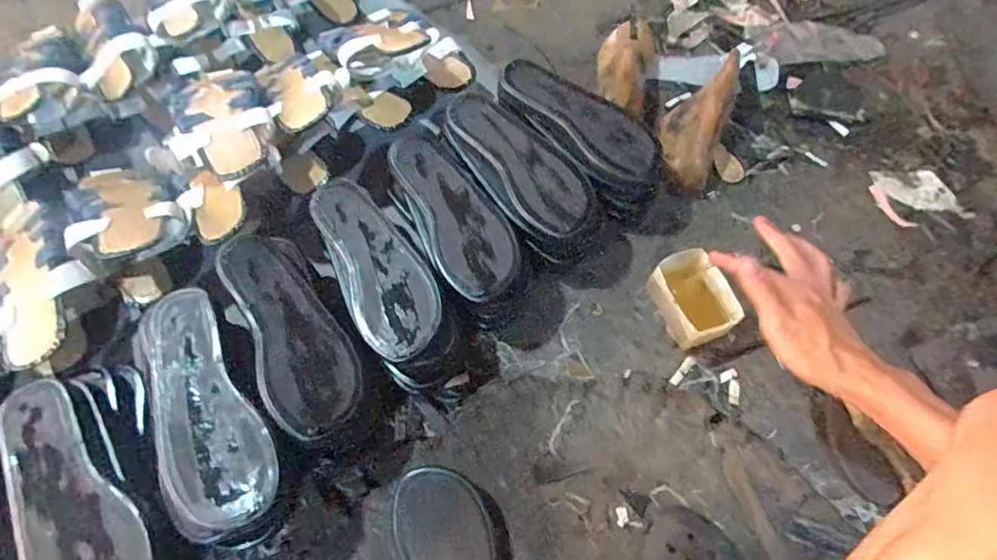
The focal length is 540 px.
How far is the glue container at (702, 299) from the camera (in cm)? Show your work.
Endpoints: (672, 254), (715, 339)
Actual size ≈ 11.3 cm
Size in the image = √((715 − 672)² + (339 − 254)²) = 95 px
Depth = focal length × actual size ÷ size in the image = 540 × 11.3 ÷ 95 = 64.2 cm
